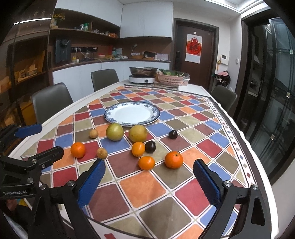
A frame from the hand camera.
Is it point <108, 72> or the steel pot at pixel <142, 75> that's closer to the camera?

the steel pot at pixel <142, 75>

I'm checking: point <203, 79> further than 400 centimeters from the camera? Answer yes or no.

no

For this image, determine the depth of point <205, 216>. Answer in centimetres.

13.7 centimeters

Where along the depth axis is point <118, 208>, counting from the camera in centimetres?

15.2 centimeters

